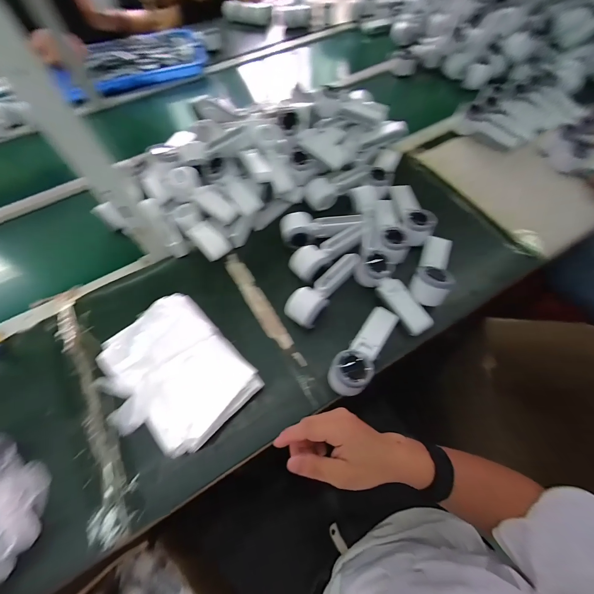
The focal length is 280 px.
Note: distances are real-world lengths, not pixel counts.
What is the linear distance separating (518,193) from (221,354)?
74.5cm

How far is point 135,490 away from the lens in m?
0.395

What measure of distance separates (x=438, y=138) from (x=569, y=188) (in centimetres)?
31.3

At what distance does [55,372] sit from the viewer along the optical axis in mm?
477

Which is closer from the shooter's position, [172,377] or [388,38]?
[172,377]

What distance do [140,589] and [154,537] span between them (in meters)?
0.118

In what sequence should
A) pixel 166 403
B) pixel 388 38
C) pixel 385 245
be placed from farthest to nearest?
pixel 388 38 > pixel 385 245 > pixel 166 403

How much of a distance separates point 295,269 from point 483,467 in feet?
1.298

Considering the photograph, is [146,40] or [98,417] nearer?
[98,417]

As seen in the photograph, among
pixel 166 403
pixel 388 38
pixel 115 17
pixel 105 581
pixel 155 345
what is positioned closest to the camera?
pixel 166 403

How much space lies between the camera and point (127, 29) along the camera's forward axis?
3.091ft

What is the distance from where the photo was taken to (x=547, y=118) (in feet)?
2.158

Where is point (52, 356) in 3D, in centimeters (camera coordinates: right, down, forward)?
(-43.2, 10.4, 49.0)

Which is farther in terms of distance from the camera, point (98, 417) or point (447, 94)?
point (447, 94)

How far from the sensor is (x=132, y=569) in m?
0.630

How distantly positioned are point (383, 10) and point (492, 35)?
44.2 cm

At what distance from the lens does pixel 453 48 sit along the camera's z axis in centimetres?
84.0

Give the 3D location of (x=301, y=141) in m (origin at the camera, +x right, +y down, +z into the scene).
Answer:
(0.010, -0.338, 0.604)

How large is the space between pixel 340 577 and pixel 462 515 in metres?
0.212

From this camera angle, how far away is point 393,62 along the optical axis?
0.884 meters

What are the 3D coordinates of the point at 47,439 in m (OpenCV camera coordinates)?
(-0.384, 0.219, 0.428)

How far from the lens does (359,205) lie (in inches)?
22.87

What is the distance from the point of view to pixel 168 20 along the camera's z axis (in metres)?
1.205
